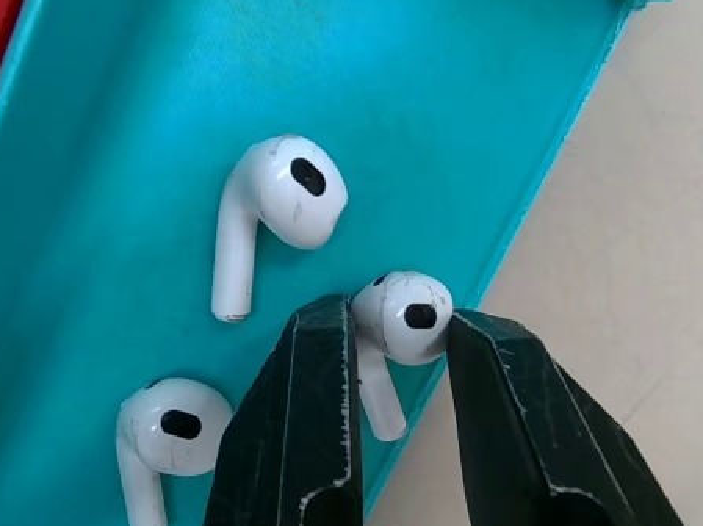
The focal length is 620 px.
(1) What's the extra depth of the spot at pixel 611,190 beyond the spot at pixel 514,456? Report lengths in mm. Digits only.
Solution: 41
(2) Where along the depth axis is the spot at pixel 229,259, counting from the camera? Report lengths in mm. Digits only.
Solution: 98
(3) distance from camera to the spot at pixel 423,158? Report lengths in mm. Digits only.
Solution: 107
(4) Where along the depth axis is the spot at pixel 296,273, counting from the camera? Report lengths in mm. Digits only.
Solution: 106
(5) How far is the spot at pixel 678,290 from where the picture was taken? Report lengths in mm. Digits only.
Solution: 116
